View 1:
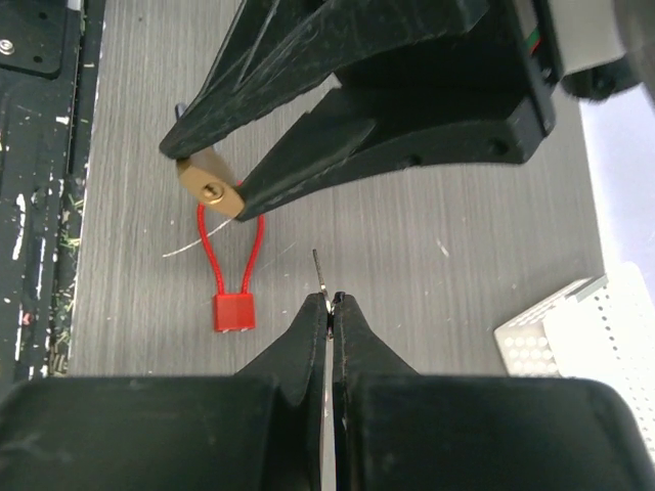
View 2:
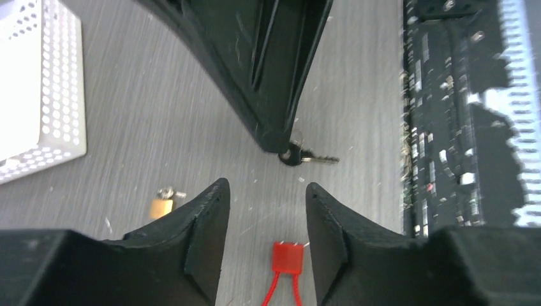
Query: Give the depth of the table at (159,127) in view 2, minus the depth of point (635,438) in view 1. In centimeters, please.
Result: 36.7cm
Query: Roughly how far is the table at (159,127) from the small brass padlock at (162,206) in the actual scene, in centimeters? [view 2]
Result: approx. 11.8cm
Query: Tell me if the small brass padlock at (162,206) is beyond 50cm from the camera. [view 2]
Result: no
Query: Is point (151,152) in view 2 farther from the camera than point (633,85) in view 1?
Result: yes
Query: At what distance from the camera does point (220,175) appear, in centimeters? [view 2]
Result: approx. 35.9cm
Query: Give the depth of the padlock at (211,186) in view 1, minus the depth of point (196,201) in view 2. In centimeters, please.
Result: 6.2cm
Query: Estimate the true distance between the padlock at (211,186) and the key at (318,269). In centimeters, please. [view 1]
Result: approx. 26.6cm
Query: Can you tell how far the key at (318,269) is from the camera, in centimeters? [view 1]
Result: approx. 43.1cm
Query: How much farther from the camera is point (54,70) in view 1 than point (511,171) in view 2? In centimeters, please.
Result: 7.0cm
